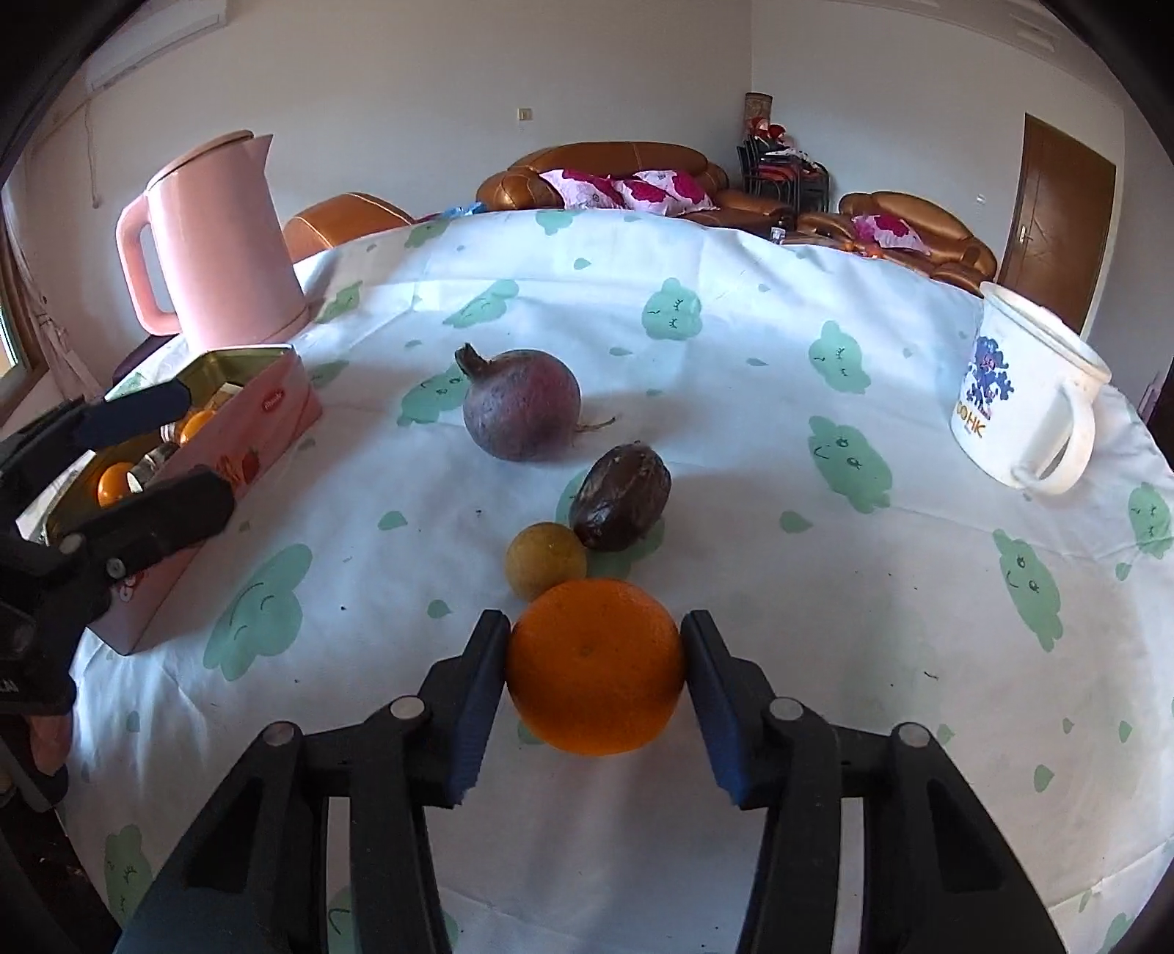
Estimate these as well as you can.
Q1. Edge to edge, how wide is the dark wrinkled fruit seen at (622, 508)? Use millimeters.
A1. 39 millimeters

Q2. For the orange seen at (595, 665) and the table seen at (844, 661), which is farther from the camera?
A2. The table

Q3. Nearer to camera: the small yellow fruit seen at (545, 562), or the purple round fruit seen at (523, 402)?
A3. The small yellow fruit

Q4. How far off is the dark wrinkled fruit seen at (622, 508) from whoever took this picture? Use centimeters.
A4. 14.2 centimeters

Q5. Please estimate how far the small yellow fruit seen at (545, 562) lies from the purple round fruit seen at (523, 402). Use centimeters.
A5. 6.7 centimeters

